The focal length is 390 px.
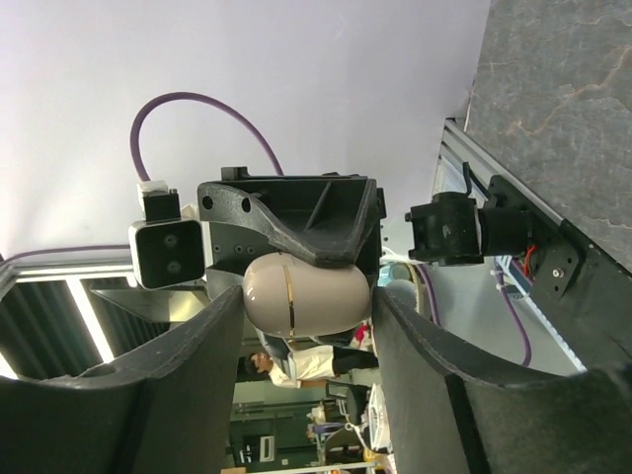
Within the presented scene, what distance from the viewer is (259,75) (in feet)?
2.153

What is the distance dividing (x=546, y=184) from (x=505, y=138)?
0.367 ft

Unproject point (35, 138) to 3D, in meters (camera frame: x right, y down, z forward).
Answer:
(-0.498, -0.177, 0.681)

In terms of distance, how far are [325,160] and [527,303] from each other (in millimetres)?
432

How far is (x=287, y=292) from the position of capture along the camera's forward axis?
13.0cm

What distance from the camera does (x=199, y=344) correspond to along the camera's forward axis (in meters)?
0.088

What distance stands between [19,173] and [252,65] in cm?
48.5

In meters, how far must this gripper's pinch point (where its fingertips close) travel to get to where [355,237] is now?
0.028

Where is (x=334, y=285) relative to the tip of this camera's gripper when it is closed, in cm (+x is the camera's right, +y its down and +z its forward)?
(0.9, -0.4, -1.8)

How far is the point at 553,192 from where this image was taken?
44.5 cm

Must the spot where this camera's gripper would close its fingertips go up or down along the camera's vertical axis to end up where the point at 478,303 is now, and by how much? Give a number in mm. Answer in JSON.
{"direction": "down", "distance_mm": 89}

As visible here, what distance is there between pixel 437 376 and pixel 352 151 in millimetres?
709

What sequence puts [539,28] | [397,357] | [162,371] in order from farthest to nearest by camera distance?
[539,28], [397,357], [162,371]

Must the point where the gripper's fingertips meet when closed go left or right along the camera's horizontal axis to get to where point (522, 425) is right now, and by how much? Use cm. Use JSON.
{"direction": "right", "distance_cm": 2.8}

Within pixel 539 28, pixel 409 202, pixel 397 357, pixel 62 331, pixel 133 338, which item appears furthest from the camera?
pixel 133 338

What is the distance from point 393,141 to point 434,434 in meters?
0.723

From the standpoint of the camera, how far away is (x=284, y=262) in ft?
0.463

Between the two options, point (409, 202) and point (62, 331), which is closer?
point (409, 202)

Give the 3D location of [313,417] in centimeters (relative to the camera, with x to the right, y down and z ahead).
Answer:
(-0.6, 196.4, 420.6)

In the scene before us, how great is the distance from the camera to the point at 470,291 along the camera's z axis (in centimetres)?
66.5

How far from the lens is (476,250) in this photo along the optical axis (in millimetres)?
445

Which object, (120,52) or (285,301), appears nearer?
(285,301)

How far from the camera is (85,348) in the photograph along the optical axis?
109.54 inches

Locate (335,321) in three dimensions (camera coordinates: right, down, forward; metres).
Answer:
(0.007, 0.029, 0.132)

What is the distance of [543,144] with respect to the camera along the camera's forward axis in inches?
17.95

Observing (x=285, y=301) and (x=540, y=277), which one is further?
(x=540, y=277)

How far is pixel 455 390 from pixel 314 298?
0.072 meters
